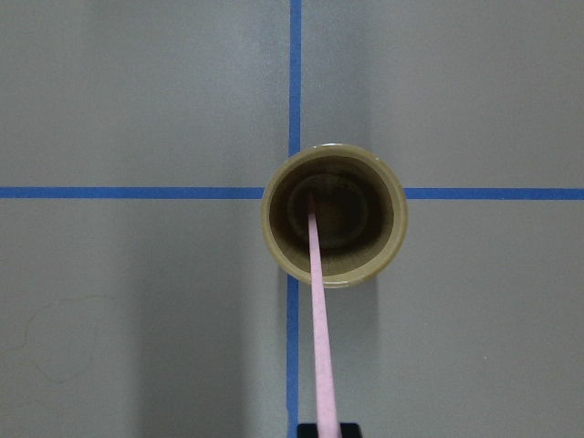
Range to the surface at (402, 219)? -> About 23.9 centimetres.
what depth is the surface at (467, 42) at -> The depth is 37.9 centimetres.
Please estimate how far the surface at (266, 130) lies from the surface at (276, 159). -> Looks like 2.7 centimetres.
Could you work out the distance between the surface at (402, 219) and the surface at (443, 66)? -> That's roughly 20.8 centimetres.
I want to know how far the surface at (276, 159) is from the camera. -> The camera is 37.2 centimetres from the surface at (276, 159).
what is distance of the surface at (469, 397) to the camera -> The surface at (469, 397) sits about 35.3 centimetres away.
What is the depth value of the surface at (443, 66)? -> 37.8 centimetres, roughly.
